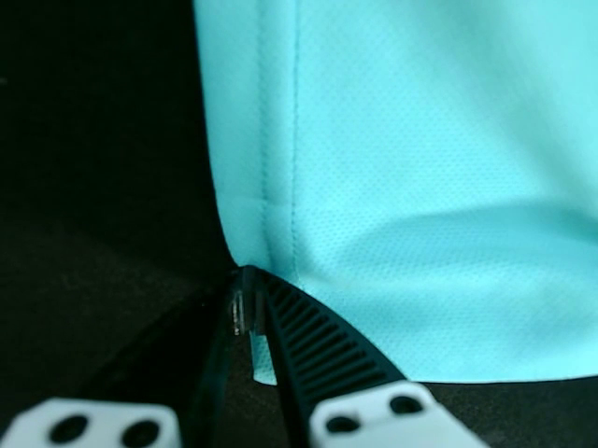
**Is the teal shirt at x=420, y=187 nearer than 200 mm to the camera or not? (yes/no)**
Yes

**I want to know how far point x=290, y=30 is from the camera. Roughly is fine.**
118 mm

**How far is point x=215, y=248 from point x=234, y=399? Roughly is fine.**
64 mm

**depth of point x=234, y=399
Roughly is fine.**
163 mm

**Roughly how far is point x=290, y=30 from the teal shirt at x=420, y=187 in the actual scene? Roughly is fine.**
63 mm

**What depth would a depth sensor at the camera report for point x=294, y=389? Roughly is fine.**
85 mm

